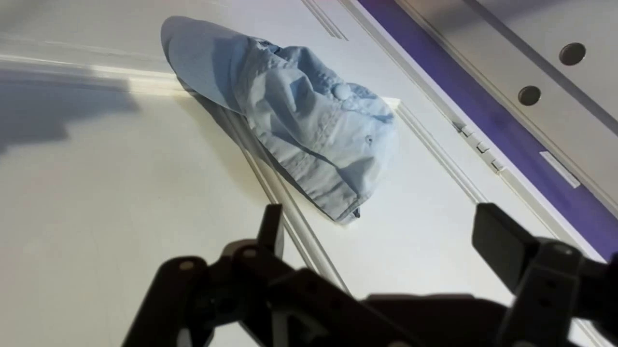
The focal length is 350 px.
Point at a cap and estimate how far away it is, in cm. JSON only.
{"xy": [309, 121], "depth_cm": 28.7}
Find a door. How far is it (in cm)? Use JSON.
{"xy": [121, 202], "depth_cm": 25.3}
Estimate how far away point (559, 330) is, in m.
0.07
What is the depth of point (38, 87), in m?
0.28
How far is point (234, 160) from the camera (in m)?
0.34
